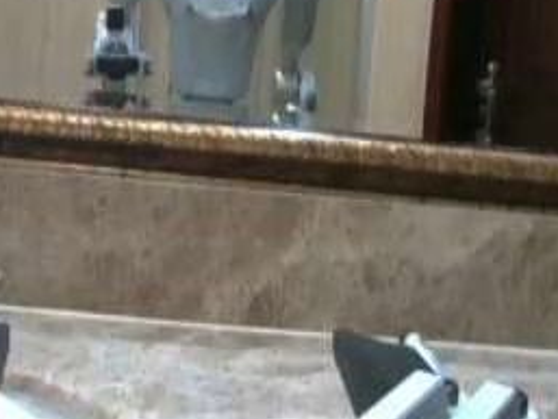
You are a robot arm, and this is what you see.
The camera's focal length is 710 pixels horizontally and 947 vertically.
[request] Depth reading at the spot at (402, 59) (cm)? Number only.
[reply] 107.5
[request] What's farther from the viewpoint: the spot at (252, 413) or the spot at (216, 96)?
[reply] spot at (216, 96)
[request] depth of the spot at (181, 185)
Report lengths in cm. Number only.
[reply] 36.5
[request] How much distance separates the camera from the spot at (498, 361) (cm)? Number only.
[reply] 40.4
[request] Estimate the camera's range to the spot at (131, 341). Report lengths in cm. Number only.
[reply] 35.2
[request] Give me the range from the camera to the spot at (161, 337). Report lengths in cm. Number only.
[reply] 36.0
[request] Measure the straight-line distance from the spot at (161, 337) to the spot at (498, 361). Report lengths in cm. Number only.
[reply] 17.4
